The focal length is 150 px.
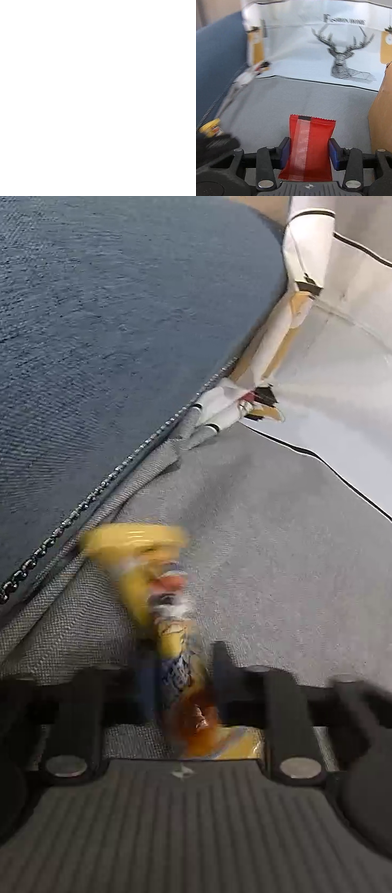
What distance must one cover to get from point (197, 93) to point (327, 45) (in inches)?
14.50

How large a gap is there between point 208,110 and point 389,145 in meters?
0.326

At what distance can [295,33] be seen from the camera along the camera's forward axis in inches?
17.49

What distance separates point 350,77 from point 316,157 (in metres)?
0.297

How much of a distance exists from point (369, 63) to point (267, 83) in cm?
30.4

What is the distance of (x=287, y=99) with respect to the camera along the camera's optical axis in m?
0.325

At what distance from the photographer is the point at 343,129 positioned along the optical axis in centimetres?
25.7

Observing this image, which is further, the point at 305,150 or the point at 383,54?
the point at 383,54

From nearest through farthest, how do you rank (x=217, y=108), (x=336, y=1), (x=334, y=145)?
(x=334, y=145) → (x=217, y=108) → (x=336, y=1)

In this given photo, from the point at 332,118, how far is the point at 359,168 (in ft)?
0.712

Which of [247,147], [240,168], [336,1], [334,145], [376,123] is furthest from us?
[336,1]

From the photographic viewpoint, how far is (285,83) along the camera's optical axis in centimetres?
36.6

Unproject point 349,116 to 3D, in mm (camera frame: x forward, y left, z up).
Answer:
(279, -110, -35)

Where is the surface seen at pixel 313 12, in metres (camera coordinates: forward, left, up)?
(0.410, -0.056, 0.273)

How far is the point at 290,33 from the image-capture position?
448 mm

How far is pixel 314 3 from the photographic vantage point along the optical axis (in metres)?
0.396

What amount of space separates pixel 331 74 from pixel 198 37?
1.143ft

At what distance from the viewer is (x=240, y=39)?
0.361 m

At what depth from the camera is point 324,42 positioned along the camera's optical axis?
16.65 inches

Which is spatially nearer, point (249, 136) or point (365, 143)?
point (365, 143)

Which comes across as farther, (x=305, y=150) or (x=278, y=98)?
(x=278, y=98)

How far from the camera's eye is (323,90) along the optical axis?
0.339 m

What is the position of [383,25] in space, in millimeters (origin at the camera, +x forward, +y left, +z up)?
(363, -272, 234)
